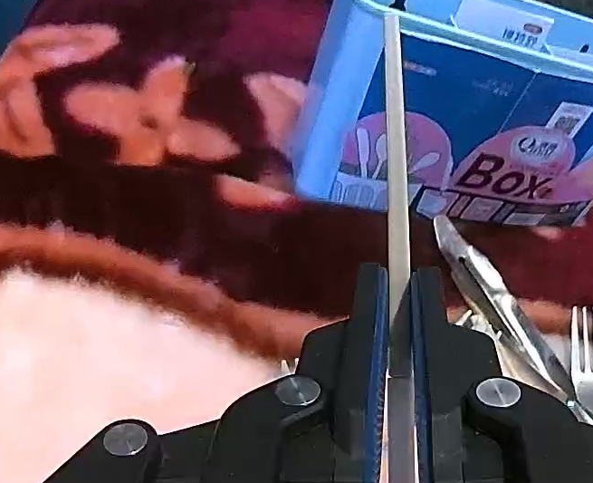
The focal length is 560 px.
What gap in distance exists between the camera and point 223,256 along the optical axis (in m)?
0.247

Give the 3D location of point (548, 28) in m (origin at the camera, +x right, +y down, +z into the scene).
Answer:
(0.138, -0.116, 0.271)

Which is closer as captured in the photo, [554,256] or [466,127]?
[466,127]

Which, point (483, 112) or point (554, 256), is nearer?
point (483, 112)

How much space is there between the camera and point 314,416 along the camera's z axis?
83mm

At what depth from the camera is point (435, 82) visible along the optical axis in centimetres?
21.9

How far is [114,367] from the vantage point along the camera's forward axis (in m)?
0.204

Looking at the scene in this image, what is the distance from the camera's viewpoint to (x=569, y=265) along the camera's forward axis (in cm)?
29.0

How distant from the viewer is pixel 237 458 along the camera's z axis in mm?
74

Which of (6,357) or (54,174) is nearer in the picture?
(6,357)

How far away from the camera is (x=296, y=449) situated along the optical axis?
8.0 centimetres

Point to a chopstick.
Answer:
(396, 204)

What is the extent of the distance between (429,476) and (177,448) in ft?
0.124

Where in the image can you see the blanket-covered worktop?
[53, 332]

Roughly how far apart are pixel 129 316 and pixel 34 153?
11.5 cm

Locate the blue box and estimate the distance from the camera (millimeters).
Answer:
[463,96], 223 millimeters

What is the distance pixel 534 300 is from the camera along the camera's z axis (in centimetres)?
26.8

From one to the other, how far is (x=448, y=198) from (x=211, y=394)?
15.5 centimetres

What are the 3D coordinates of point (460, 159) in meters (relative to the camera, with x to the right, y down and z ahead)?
(0.077, -0.038, 0.253)

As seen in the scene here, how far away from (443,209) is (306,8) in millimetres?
219
